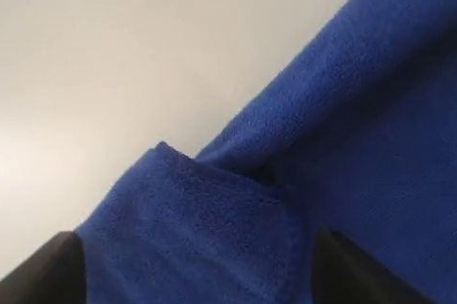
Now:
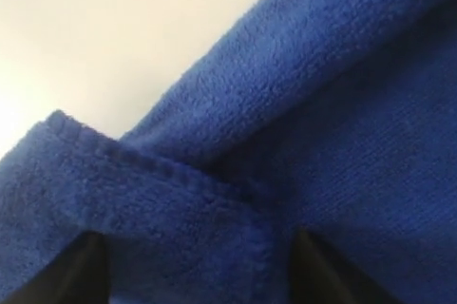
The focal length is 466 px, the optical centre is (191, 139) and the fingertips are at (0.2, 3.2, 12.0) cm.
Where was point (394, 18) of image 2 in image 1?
[378, 71]
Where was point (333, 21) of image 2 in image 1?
[342, 72]
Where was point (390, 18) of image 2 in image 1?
[376, 71]
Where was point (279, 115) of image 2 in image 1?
[307, 133]
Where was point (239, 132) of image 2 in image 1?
[284, 143]
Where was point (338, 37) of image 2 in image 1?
[345, 82]
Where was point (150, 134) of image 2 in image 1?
[222, 147]
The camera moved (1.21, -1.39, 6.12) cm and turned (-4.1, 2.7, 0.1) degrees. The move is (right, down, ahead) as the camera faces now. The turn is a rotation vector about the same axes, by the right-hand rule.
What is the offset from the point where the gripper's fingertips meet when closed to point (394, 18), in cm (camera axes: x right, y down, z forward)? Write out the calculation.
In image 1: (378, 71)
Lens distortion: small
With the camera's turn undone = (378, 71) rotated by (4.1, -2.7, -0.1) degrees = (355, 38)
Disparity in x = 355 - 394 = -39 px
Pixels from centre = 355 - 191 = 164 px
Depth = (focal length · move right - pixels from centre · move ahead) / disparity = (466 · 1.21 - 164 · 6.12) / (-39) = (563.86 - 1003.68) / (-39) = -439.82 / (-39) = 11.3 cm
Right of the camera = (x - centre x) · depth / focal length = (394 - 191) · 11.3 / 466 = 4.9 cm
Down from the camera = (y - centre y) · depth / focal length = (18 - 139) · 11.3 / 466 = -2.9 cm
Offset = (right, down, depth) - fingertips = (4.9, -2.9, 11.3) - (0.2, 3.2, 12.0) = (4.7, -6.1, -0.7) cm
If I closed now, would that point be between the fingertips? no
